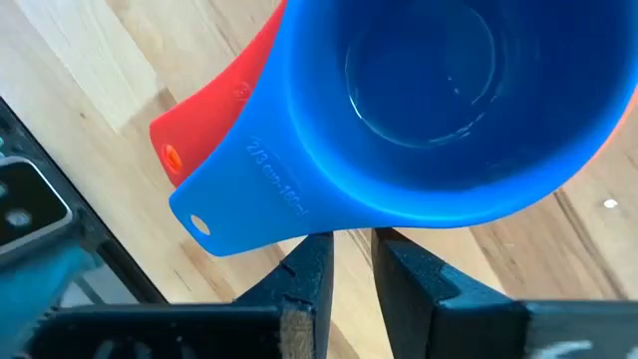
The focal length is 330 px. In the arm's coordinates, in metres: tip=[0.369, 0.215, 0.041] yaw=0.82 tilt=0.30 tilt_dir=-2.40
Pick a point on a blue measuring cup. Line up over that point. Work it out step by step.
Blue measuring cup: at (433, 108)
Where the gripper would land: (375, 189)
Error right in the image ≈ 0.021 m
Error up in the image ≈ 0.039 m
Image right, in the arm's axes = (cos(yaw), sin(yaw)) = (cos(0.82), sin(0.82)) = (0.682, 0.731)
Image up, in the arm's axes = (-sin(yaw), cos(yaw)) = (-0.731, 0.682)
Move = error right * image right + error up * image up = 0.021 * (0.682, 0.731) + 0.039 * (-0.731, 0.682) = (-0.014, 0.042) m
Target = tip + move = (0.369, 0.215) + (-0.014, 0.042) = (0.355, 0.257) m
Distance to move = sqrt((-0.014)^2 + 0.042^2) = 0.044 m
Lined up before moving (within 0.02 m)? 0.044 >= 0.02, so no
